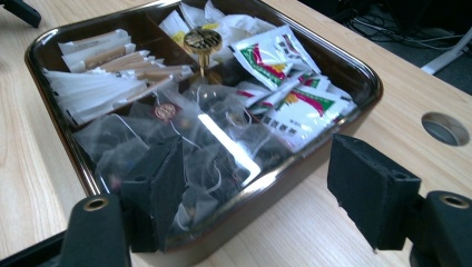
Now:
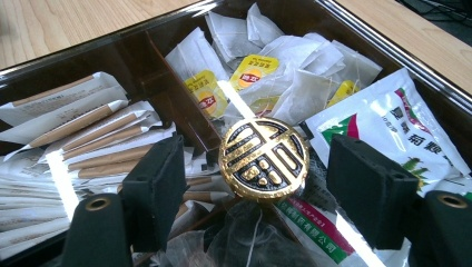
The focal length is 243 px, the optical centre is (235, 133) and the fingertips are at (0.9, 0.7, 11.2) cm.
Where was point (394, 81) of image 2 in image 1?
[281, 31]
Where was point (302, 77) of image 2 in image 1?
[232, 30]
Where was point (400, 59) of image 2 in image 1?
[286, 21]
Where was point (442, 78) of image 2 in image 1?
[307, 29]
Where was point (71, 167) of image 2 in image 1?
[107, 70]
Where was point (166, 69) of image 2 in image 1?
[158, 32]
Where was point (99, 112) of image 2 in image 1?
[119, 49]
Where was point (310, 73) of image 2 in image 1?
[236, 28]
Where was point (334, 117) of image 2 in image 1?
[246, 43]
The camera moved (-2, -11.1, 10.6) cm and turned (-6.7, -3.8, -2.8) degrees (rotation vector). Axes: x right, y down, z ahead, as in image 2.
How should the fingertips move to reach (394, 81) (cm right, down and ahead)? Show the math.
Match in image 1: (281, 31)
Lens distortion: small
Corrected for the turn = (281, 31) rotated by (6.7, 3.8, 2.8) degrees = (307, -3)
Disparity in x = 307 - 394 = -87 px
Pixels from centre = 307 - 235 = 72 px
Depth = (focal length * move right - pixels from centre * move ahead) / disparity = (243 * (-2) - 72 * 10.6) / (-87) = (-486 - 763.2) / (-87) = -1249.2 / (-87) = 14.4 cm
Right of the camera = (x - centre x) * depth / focal length = (394 - 235) * 14.4 / 243 = 9.4 cm
Down from the camera = (y - centre y) * depth / focal length = (81 - 133) * 14.4 / 243 = -3.1 cm
From the fingertips = (right, down, depth) - fingertips = (9.4, -3.1, 14.4) - (0.9, 0.7, 11.2) = (8.5, -3.8, 3.2) cm
Between the fingers? no
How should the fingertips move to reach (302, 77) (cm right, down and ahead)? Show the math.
Match in image 1: (232, 30)
Lens distortion: small
Corrected for the turn = (232, 30) rotated by (6.7, 3.8, 2.8) degrees = (255, -5)
Disparity in y = -5 - 77 = -82 px
Pixels from centre = -5 - 133 = -138 px
Depth = (focal length * move down - pixels from centre * move ahead) / disparity = (243 * (-11.1) - (-138) * 10.6) / (-82) = (-2697.3 - (-1462.8)) / (-82) = -1234.5 / (-82) = 15.1 cm
Right of the camera = (x - centre x) * depth / focal length = (302 - 235) * 15.1 / 243 = 4.2 cm
Down from the camera = (y - centre y) * depth / focal length = (77 - 133) * 15.1 / 243 = -3.5 cm
From the fingertips = (right, down, depth) - fingertips = (4.2, -3.5, 15.1) - (0.9, 0.7, 11.2) = (3.3, -4.2, 3.9) cm
Between the fingers? no
